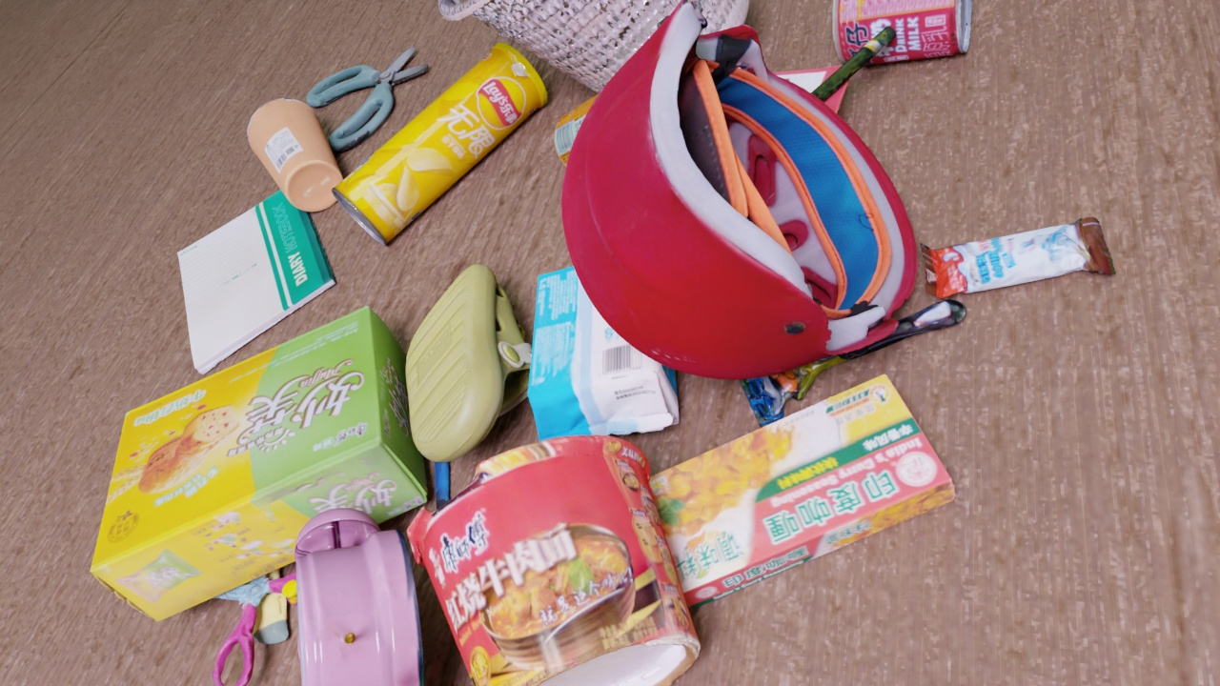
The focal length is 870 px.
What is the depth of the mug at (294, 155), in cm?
91.0
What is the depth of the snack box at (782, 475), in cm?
49.2
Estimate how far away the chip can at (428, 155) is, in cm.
81.8
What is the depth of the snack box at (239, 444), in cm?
62.5
